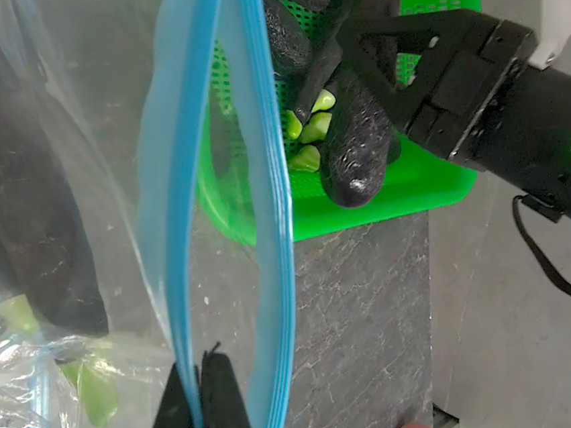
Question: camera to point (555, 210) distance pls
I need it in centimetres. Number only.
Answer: 24.1

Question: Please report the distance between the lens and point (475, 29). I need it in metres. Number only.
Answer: 0.239

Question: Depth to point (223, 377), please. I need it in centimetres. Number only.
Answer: 9.0

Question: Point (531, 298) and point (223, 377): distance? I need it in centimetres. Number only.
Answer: 65.8

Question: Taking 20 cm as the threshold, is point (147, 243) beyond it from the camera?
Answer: no

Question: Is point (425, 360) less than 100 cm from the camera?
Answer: yes

